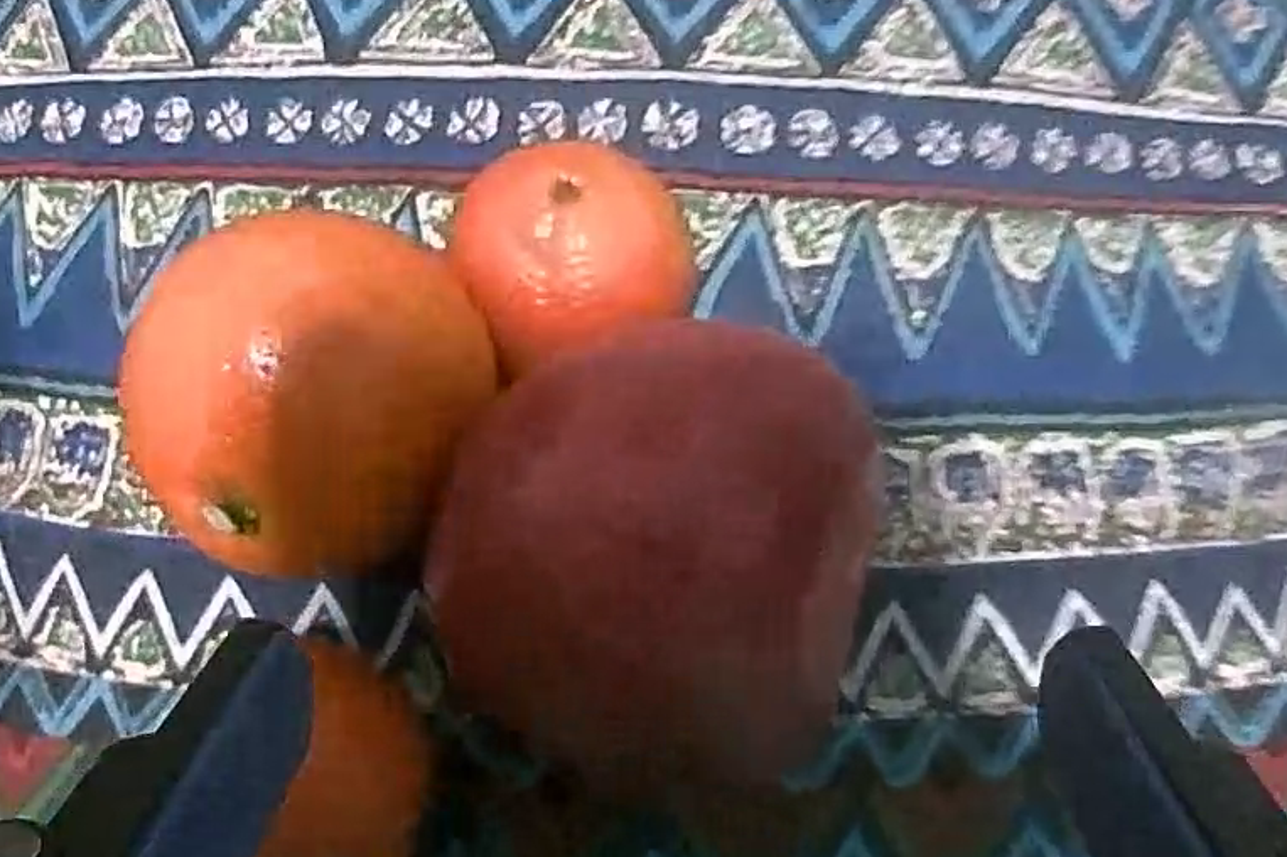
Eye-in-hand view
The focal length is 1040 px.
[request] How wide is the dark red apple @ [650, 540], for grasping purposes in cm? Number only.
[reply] 5.8
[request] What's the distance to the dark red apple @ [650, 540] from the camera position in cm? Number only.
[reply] 12.4
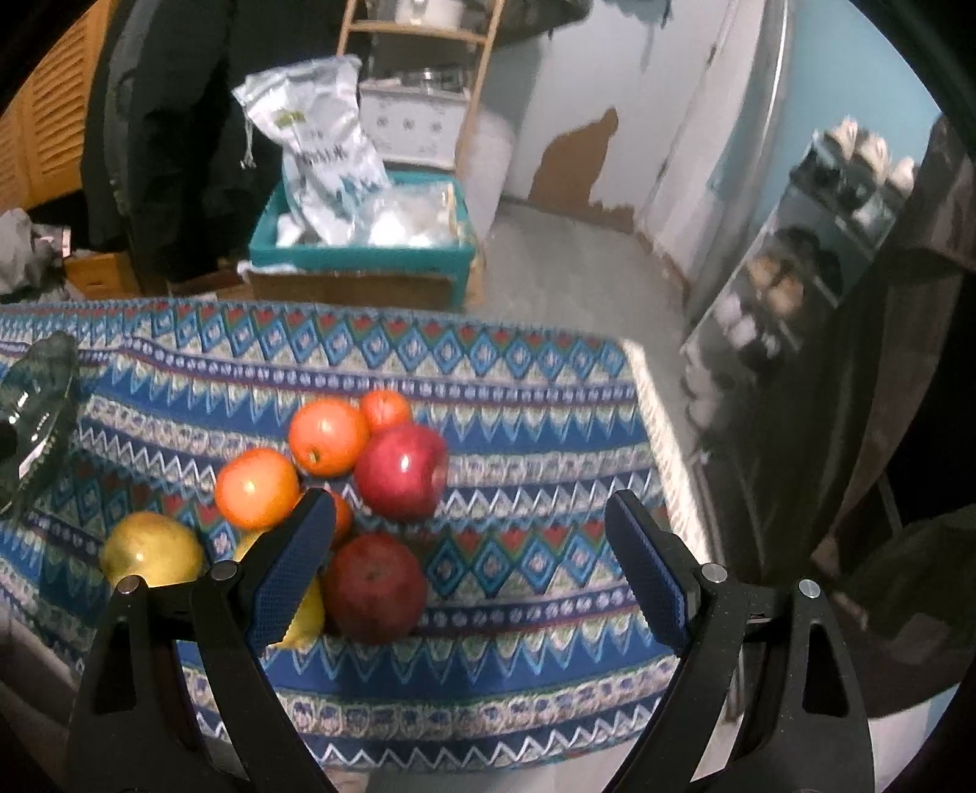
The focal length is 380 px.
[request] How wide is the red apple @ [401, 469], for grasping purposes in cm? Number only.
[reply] 6.3
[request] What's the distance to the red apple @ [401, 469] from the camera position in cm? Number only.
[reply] 23.8
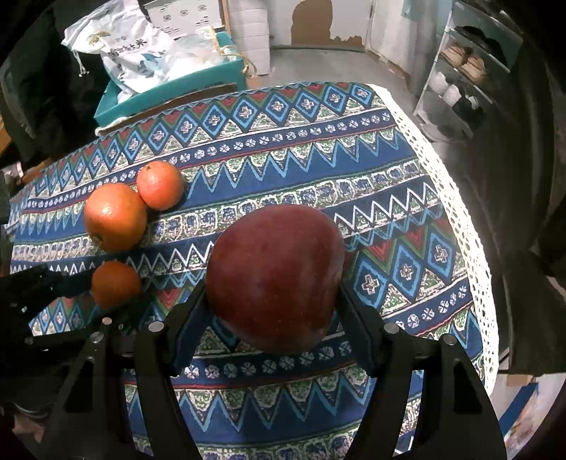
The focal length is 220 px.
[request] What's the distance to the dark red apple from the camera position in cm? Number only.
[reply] 8.4
